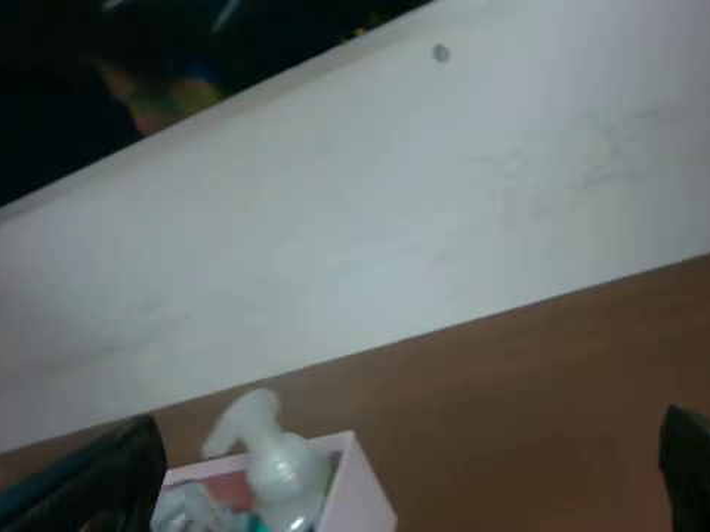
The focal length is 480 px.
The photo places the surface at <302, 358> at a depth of 29.0 inches.
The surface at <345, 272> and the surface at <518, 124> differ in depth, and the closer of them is the surface at <518, 124>.
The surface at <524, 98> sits 21.1 inches from the camera.
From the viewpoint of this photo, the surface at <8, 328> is 33.0 inches away.
